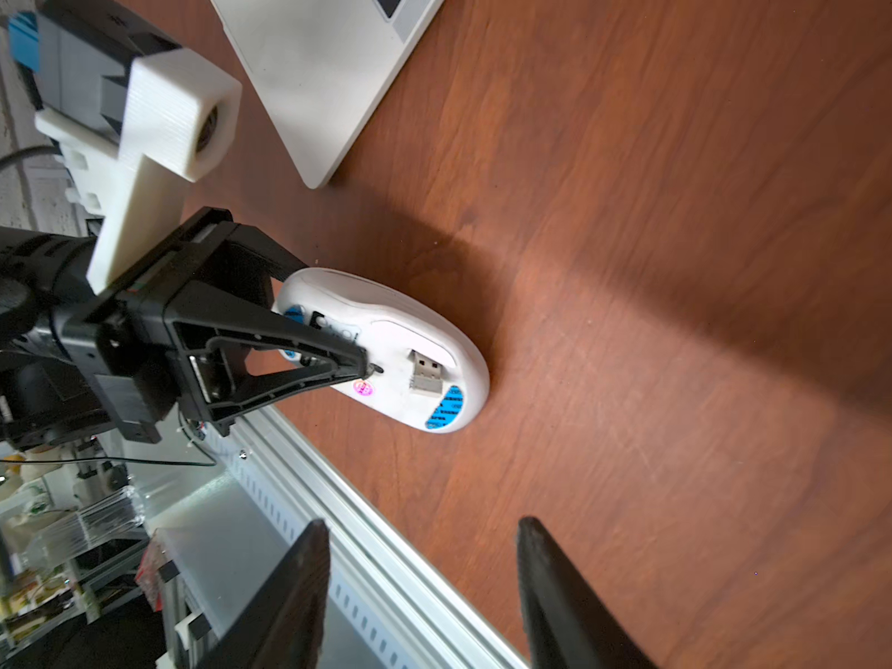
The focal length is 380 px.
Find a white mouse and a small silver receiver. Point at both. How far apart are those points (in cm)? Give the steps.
White mouse: pixel (389, 347), depth ≈ 16.7 cm
Small silver receiver: pixel (426, 372), depth ≈ 16.9 cm
Offset across the image ≈ 2.0 cm
Depth offset = 16.9 - 16.7 = 0.2 cm
Total distance = √(offset across the image² + depth offset²) = √(2.0² + 0.2²) = 2.0 cm
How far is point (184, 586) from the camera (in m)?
0.691
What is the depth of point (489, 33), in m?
0.153
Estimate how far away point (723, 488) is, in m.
0.139
